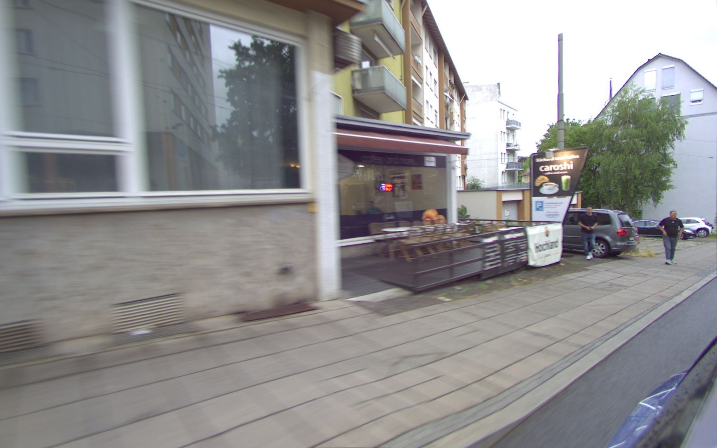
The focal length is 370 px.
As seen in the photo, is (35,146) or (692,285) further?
(692,285)

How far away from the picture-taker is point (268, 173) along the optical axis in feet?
18.9

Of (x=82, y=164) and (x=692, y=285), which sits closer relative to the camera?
(x=82, y=164)

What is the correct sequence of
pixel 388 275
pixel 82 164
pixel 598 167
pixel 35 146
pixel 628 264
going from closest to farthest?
pixel 35 146, pixel 82 164, pixel 388 275, pixel 628 264, pixel 598 167

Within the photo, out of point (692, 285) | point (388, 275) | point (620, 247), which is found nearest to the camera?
point (388, 275)

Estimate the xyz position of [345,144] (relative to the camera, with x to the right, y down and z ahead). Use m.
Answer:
(-0.16, -1.53, 7.83)

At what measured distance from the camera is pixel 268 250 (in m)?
5.21

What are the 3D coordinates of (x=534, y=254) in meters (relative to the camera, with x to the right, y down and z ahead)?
(4.32, 0.79, 8.88)

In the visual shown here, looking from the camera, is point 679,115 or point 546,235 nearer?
point 546,235

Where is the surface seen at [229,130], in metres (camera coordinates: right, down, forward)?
(-1.75, -1.21, 5.23)

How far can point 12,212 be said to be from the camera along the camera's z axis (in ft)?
11.9

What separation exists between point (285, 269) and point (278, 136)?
7.70ft

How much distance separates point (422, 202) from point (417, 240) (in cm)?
383

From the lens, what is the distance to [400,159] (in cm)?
1071

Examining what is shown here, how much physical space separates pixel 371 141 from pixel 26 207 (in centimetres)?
610

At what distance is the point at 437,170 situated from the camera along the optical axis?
12.6 meters

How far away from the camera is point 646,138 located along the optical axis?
105 ft

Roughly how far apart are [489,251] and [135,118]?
6512mm

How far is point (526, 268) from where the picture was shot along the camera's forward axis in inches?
349

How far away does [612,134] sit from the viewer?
33.3 meters

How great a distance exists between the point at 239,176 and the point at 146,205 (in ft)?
4.50

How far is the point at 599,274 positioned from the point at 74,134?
35.2ft

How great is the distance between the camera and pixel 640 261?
12.0 m
